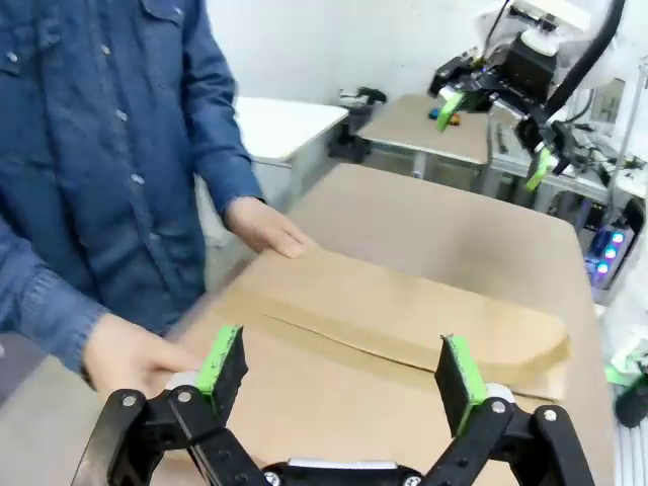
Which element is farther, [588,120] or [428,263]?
[588,120]

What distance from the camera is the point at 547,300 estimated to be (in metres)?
0.467

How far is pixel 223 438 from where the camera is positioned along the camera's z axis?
0.255 ft

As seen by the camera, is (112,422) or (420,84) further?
(420,84)

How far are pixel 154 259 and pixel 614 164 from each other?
1.493 meters

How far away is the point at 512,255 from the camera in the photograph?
0.561m

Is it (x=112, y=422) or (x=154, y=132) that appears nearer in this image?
(x=112, y=422)

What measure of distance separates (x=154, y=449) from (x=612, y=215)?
4.957 feet

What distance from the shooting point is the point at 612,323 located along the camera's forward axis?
48.6 centimetres

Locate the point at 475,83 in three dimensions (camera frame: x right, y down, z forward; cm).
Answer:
(12.0, -14.9, 26.5)

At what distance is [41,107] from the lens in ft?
0.909

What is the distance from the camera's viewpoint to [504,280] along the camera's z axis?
50.7 cm

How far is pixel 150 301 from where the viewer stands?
483 mm

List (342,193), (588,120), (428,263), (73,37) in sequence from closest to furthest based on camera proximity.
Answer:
1. (73,37)
2. (428,263)
3. (342,193)
4. (588,120)

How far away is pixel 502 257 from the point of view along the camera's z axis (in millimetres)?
559

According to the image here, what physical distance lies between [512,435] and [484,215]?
2.169 feet

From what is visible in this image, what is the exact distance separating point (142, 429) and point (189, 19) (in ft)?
1.662

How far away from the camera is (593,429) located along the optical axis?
291 mm

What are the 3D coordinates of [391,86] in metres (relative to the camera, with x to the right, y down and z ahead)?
(0.353, -1.038, 1.973)

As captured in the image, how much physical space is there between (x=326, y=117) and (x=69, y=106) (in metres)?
0.814

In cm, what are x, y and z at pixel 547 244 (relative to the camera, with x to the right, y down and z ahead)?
(39.2, -3.2, 58.6)

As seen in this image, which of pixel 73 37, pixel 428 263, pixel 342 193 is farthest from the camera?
pixel 342 193

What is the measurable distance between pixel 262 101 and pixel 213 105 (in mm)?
806
